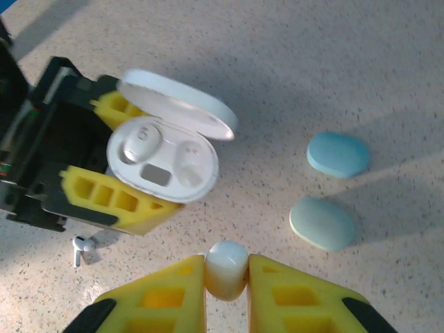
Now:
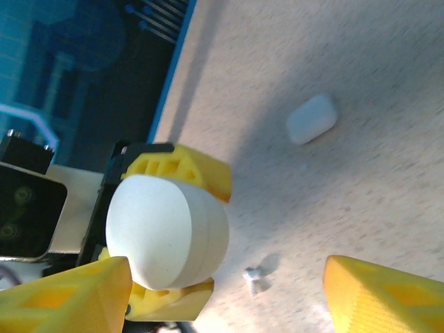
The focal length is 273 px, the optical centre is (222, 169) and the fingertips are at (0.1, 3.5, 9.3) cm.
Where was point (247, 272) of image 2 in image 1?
[77, 240]
